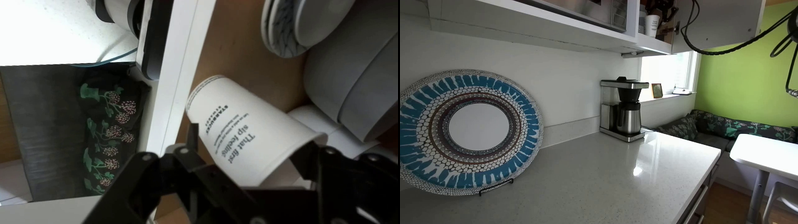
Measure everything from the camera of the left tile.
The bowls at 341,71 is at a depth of 220mm.
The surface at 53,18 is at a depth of 572mm.
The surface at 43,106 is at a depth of 1118mm.
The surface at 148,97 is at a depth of 1121mm.
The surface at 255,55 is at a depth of 210mm.
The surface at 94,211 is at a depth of 81mm.
